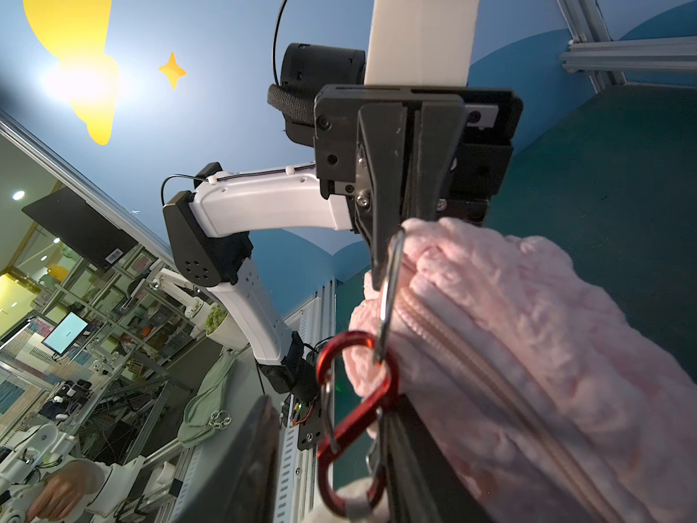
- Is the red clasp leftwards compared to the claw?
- Nope.
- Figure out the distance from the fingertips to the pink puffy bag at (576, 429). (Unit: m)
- Close to 0.07 m.
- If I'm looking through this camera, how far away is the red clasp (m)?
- Maybe 0.08 m.
